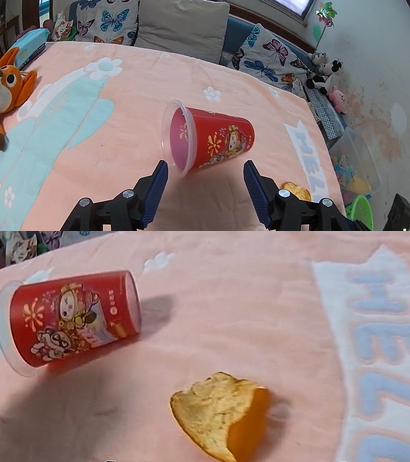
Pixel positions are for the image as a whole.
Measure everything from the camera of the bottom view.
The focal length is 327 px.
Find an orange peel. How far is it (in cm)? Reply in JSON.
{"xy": [221, 416], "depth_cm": 16.8}
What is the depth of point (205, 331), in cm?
25.6
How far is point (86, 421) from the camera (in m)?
0.222
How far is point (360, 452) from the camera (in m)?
0.162
